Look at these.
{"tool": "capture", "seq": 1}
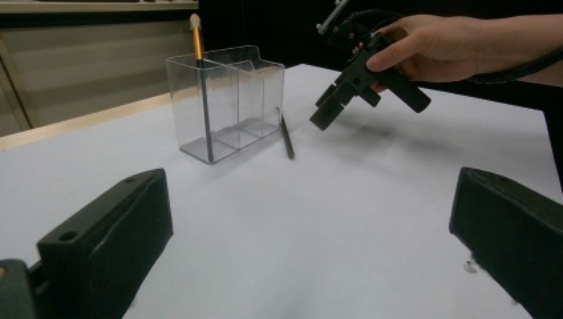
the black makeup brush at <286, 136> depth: 36.5 centimetres
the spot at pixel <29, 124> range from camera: 123.0 centimetres
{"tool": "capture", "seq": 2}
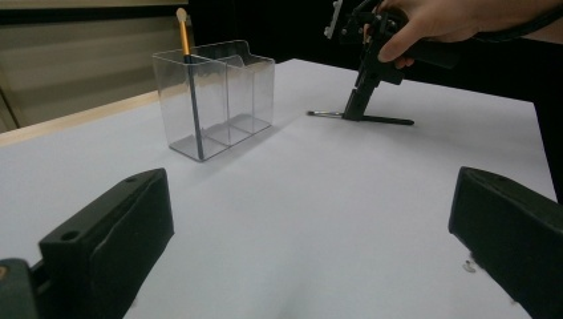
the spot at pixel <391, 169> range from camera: 31.0 centimetres
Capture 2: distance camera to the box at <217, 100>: 28.5 centimetres
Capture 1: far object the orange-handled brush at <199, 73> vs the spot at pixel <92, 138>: the spot at pixel <92, 138>
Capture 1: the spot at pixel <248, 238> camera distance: 22.0 centimetres
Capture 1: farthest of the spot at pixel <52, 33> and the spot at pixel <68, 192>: the spot at pixel <52, 33>
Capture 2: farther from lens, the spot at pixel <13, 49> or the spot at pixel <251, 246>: the spot at pixel <13, 49>
